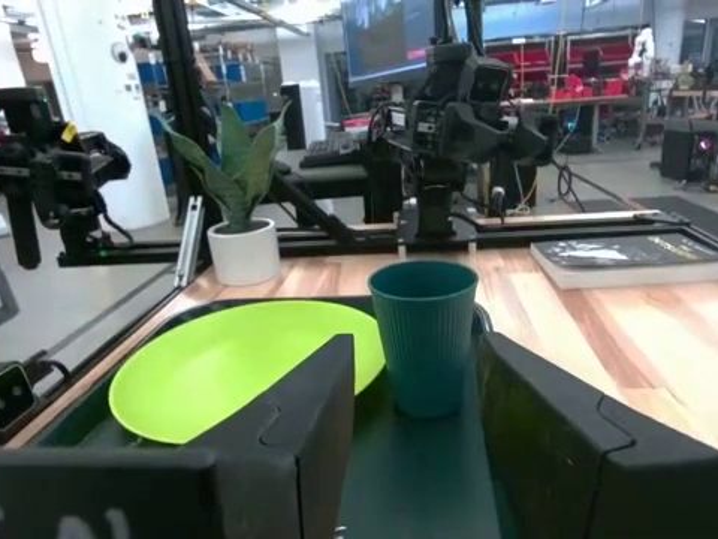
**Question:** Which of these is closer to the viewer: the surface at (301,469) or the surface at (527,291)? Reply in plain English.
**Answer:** The surface at (301,469) is closest.

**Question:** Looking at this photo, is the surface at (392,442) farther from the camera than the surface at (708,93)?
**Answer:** No

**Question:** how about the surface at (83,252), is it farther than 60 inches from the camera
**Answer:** No

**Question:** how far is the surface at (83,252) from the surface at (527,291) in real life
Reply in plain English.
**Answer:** Around 28.3 inches.

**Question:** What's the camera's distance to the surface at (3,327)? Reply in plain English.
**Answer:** Close to 74.4 inches.

